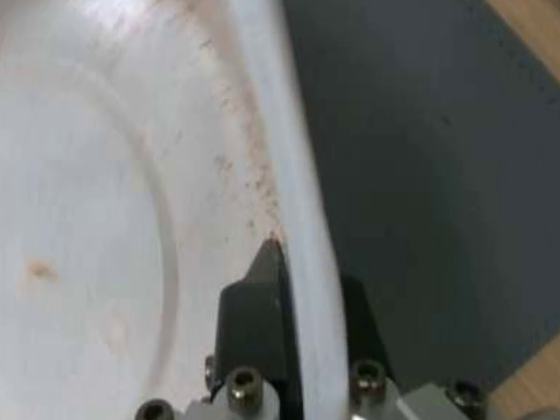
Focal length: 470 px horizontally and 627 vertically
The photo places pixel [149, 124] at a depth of 157 mm.
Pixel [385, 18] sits 158 mm from the camera.
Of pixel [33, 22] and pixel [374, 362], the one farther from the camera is pixel [33, 22].
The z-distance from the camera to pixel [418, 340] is 175 mm.
